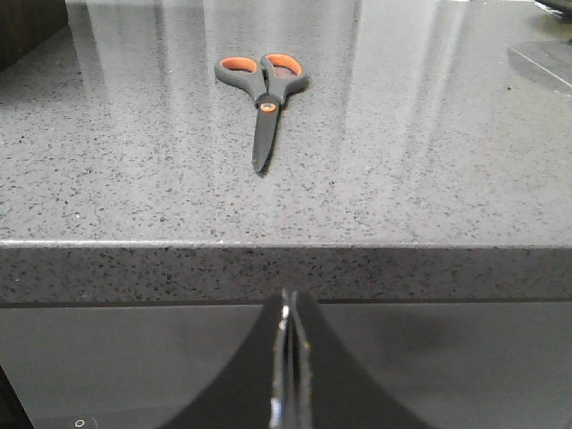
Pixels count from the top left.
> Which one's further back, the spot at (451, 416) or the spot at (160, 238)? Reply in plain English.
Comparing the spot at (160, 238) and the spot at (451, 416), the more distant object is the spot at (451, 416).
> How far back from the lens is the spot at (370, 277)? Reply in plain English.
In this image, the depth of the spot at (370, 277) is roughly 23 cm.
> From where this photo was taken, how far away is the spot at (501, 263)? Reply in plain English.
Relative to the camera, the spot at (501, 263) sits at a depth of 23 cm.
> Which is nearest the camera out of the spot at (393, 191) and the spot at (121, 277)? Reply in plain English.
Out of the spot at (393, 191) and the spot at (121, 277), closest to the camera is the spot at (121, 277).
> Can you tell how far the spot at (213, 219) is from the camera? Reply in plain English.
The spot at (213, 219) lies at roughly 22 cm from the camera.
